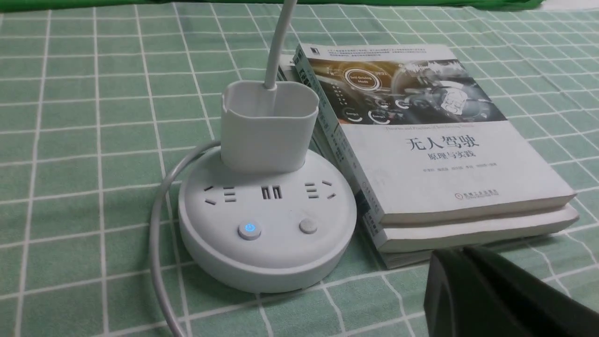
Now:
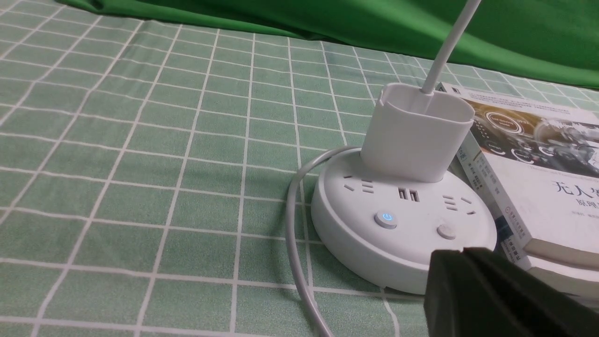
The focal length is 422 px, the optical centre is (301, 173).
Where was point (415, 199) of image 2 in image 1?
[279, 195]
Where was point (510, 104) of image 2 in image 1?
[369, 54]
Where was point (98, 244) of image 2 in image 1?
out of view
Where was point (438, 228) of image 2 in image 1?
[300, 225]
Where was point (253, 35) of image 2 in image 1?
[93, 11]
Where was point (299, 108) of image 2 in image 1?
[156, 100]
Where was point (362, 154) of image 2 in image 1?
[223, 157]
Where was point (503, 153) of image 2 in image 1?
[360, 119]
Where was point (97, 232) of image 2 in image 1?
out of view
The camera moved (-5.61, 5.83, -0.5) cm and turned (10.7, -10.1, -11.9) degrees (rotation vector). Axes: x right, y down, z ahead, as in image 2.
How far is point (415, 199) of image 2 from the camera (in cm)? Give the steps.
Same point in image 1: (279, 195)
Lens distortion: small
With the camera's turn undone = (279, 195) rotated by (-10.7, 10.1, 11.9) degrees = (341, 278)
Shift in y = 278 - 199 = 79 px
Pixels from centre = 278 - 173 = 105 px
Depth = (focal length × move down - pixels from centre × move ahead) / shift = (422 × 5.83 - 105 × (-0.5)) / 79 = (2460.26 - (-52.5)) / 79 = 2512.76 / 79 = 31.8 cm
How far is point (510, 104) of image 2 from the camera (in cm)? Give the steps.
Same point in image 1: (369, 54)
Lens distortion: small
With the camera's turn undone = (369, 54) rotated by (-10.7, 10.1, 11.9) degrees = (460, 156)
Shift in y = 156 - 104 = 52 px
Pixels from centre = 156 - 173 = -17 px
Depth = (focal length × move down - pixels from centre × move ahead) / shift = (422 × 5.83 - (-17) × (-0.5)) / 52 = (2460.26 - 8.5) / 52 = 2451.76 / 52 = 47.1 cm
